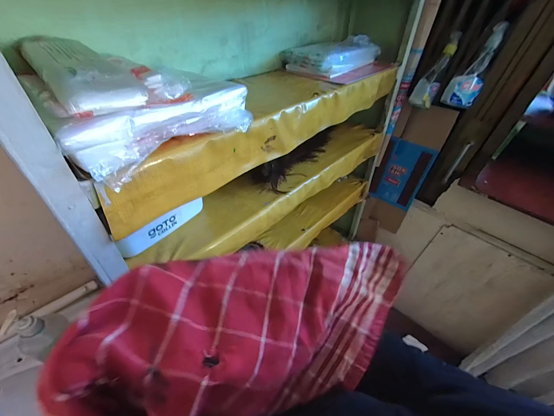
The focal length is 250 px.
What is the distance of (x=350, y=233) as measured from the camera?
1236 mm

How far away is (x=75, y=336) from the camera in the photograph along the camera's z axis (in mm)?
201

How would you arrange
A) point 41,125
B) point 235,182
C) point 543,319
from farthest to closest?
point 543,319, point 235,182, point 41,125

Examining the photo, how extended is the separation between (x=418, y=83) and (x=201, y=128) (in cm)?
79.4

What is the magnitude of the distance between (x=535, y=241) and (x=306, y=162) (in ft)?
2.65

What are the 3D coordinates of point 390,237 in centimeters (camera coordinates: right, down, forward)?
(51.6, 13.6, 114.8)

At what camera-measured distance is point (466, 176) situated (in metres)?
0.87

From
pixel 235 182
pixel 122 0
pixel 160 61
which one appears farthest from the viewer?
pixel 235 182

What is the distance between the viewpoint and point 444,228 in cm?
98.9

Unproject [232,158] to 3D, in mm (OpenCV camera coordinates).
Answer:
(-72, -81, 411)

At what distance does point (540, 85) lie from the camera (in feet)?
2.40

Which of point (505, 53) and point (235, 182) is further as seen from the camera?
point (505, 53)

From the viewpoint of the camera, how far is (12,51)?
0.33 metres

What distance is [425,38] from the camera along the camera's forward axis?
2.472 feet

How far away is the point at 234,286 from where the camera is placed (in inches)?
10.31

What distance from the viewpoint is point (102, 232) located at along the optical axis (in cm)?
31.1

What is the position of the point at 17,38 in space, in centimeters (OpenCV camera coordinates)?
(-34.4, -22.4, 33.5)

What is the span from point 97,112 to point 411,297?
142.6 centimetres

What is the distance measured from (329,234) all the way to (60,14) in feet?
3.76

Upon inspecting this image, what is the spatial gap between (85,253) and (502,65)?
108.8 cm

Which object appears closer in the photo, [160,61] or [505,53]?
[160,61]

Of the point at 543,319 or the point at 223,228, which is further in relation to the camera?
the point at 543,319

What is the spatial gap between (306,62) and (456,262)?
952 millimetres
